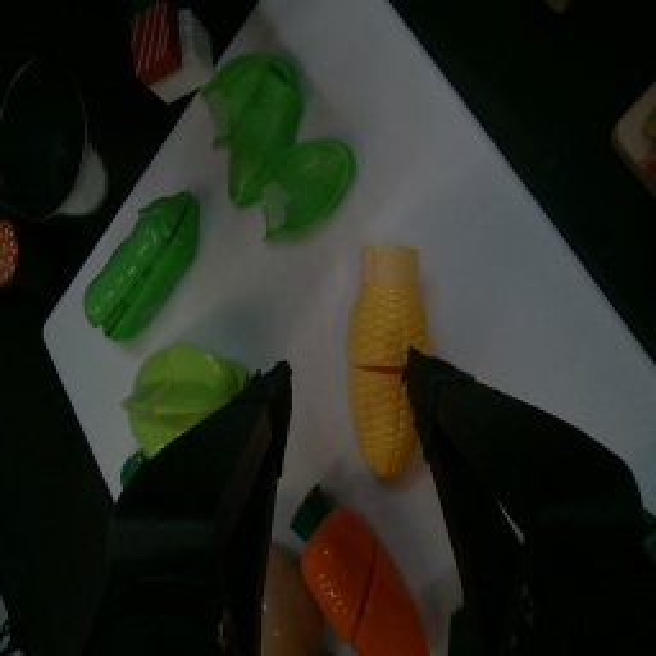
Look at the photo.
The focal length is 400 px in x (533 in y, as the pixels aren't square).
Can you tell me whether the surface at <295, 506> or the surface at <331, 547> is closer to the camera?
surface at <331, 547>
Which is at a greater distance from the camera, the surface at <308, 247> or the surface at <336, 539>?
surface at <308, 247>
What is the depth value of the surface at <493, 201> in centimeters?
18.7
